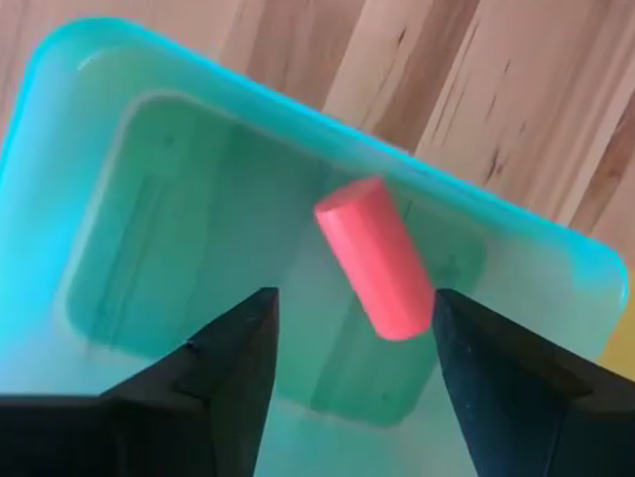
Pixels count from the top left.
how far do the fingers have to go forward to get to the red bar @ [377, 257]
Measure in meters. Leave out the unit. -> 0.059
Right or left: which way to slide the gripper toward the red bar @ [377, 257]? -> right
